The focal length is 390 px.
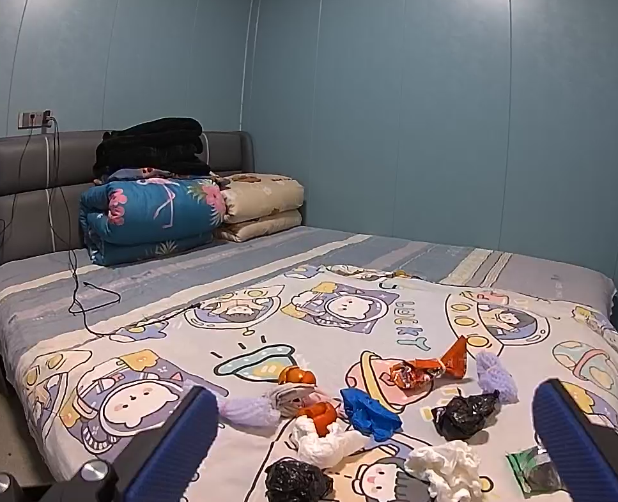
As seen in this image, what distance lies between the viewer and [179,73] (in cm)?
231.5

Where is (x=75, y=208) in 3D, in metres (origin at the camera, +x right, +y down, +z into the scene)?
(-1.219, -0.234, 1.772)

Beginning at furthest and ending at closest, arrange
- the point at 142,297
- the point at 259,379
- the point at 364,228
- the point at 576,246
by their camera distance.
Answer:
the point at 364,228 > the point at 576,246 > the point at 142,297 > the point at 259,379

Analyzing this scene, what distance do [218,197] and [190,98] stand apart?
102.7cm

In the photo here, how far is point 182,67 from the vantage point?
2315 mm

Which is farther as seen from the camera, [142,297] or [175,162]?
[175,162]

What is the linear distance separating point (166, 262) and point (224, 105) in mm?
1478

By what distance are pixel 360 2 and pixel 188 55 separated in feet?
3.794

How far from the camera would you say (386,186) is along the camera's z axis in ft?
6.911

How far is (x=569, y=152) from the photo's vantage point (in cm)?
145.9

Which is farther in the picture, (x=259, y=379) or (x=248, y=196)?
(x=248, y=196)

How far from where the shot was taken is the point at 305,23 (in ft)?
7.508

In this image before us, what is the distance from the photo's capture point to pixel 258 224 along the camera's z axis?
2.101 m

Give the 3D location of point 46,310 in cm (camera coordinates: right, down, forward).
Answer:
(-85.6, 16.7, 105.1)

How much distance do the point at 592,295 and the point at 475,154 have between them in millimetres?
941

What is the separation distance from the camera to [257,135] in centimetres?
268.8

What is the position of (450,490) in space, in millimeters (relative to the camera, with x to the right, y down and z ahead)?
(140, 251, 336)

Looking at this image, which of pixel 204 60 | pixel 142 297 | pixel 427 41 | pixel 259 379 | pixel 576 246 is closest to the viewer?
pixel 259 379

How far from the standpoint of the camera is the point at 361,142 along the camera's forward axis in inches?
85.24

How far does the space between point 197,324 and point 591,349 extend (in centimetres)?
87.2

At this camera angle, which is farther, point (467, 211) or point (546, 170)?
point (467, 211)

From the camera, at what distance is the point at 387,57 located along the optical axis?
1.971 meters

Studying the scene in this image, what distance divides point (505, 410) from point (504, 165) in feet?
4.912
